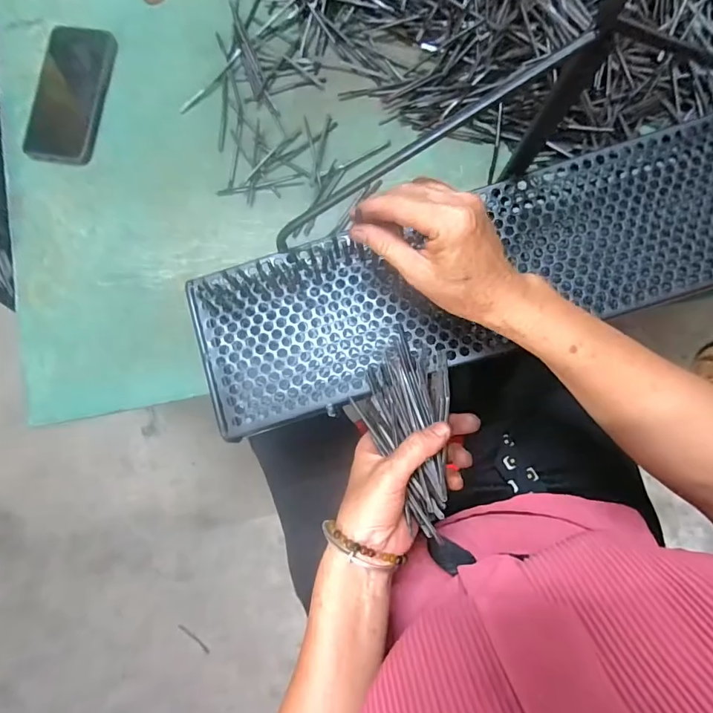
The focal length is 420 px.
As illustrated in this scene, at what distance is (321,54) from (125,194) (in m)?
0.275

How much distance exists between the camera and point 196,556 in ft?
3.388

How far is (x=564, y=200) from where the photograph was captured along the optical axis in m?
0.363

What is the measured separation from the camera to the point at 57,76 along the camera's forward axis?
19.67 inches

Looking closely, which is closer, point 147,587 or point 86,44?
point 86,44

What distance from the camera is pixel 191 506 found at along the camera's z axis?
3.417ft

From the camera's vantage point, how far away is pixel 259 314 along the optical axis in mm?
362

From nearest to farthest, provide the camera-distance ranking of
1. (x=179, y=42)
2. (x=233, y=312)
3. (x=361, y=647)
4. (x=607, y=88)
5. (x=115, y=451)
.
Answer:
(x=361, y=647)
(x=233, y=312)
(x=607, y=88)
(x=179, y=42)
(x=115, y=451)

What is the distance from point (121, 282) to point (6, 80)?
0.295 m

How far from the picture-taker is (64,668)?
38.42 inches

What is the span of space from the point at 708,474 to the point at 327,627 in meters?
0.272

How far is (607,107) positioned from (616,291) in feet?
0.749

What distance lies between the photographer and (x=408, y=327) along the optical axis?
1.164 feet

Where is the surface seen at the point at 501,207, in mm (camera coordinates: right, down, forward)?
(126, -129, 362)

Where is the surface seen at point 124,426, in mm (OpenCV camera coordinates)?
(-569, 172, 1027)

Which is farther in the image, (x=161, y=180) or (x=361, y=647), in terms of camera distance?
(x=161, y=180)

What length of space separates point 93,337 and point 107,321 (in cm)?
2.3

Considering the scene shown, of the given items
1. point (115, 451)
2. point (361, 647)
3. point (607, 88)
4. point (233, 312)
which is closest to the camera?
point (361, 647)

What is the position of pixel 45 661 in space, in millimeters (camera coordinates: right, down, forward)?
(-717, 703, 966)

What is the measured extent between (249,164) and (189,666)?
1.135 meters

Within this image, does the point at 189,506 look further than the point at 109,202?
Yes

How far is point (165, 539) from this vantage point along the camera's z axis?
103.8cm

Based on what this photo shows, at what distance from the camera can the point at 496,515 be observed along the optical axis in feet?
1.352
